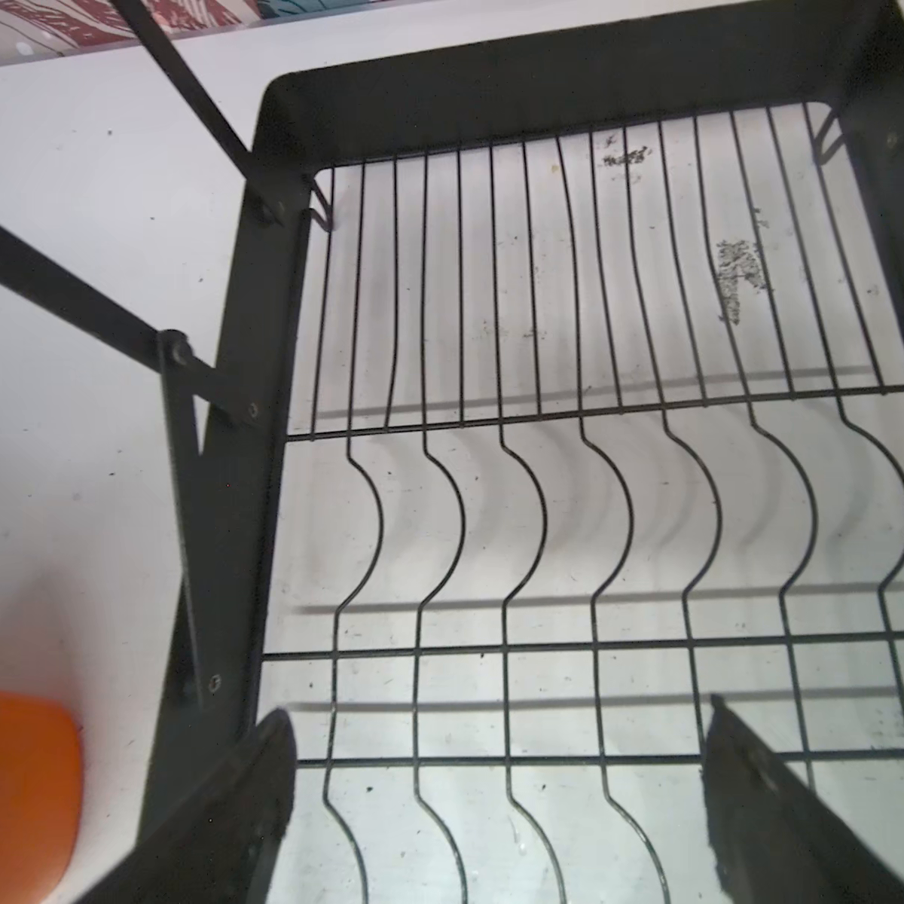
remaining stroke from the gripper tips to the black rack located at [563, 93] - 9.2 in
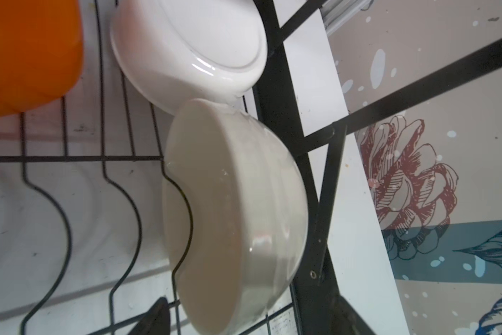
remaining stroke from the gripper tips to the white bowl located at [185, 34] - 4.1 in
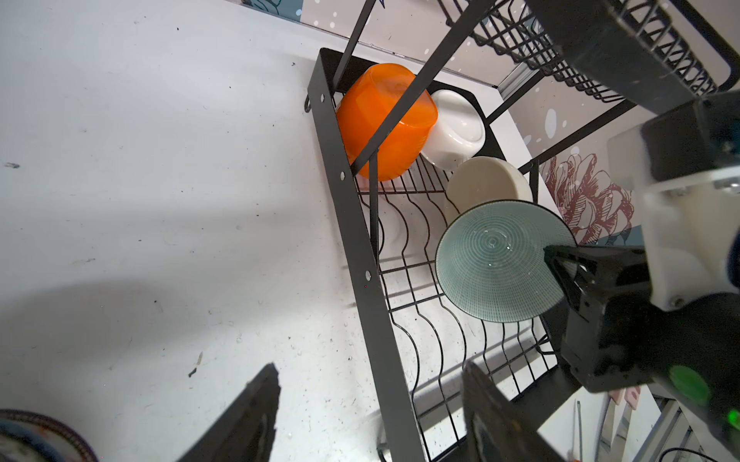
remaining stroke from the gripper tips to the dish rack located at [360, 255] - 5.5 in
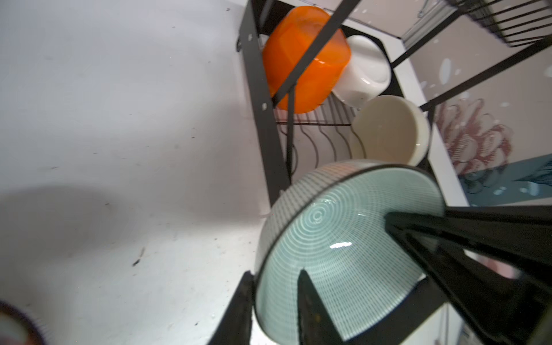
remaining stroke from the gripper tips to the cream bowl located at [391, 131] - 8.2 in
